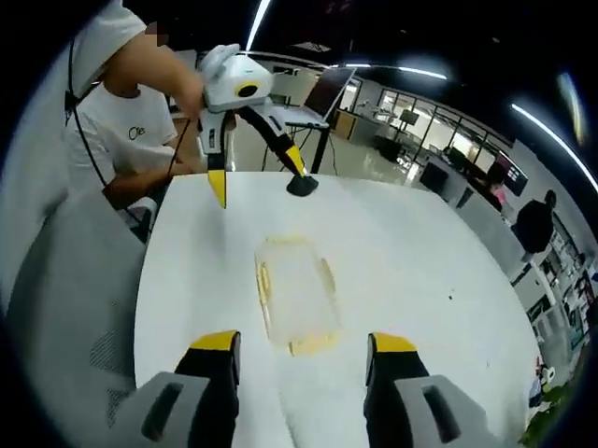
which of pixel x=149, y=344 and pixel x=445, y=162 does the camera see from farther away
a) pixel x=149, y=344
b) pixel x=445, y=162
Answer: b) pixel x=445, y=162
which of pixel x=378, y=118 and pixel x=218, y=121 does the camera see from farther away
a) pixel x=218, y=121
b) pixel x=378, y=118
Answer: b) pixel x=378, y=118
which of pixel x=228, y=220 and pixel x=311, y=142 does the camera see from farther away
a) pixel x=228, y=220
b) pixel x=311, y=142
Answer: b) pixel x=311, y=142
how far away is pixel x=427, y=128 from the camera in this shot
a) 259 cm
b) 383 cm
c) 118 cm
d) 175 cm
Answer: b) 383 cm
